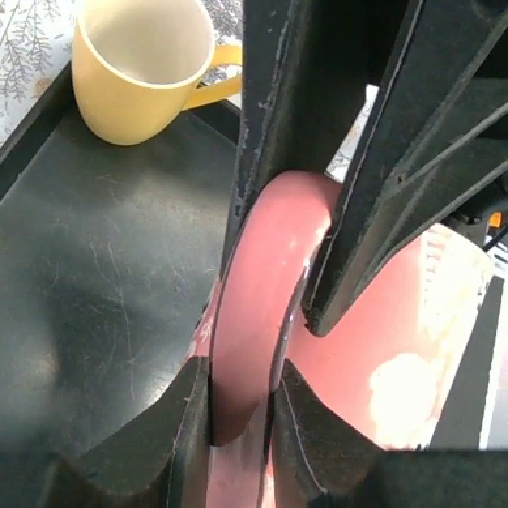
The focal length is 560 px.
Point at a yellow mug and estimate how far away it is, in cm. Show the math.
Position in the image: (145, 34)
Edge pixels: (74, 85), (208, 16)
Size in the image = √((208 - 74)² + (85 - 16)²) = 151 px
Real size ≈ 9.4 cm
Distance = focal length × real size / size in the image = 560 × 9.4 / 151 = 34.9 cm
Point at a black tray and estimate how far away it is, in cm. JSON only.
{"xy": [17, 348], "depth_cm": 36.0}
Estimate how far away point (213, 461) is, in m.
0.135
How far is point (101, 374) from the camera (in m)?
0.378
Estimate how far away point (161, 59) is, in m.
0.391
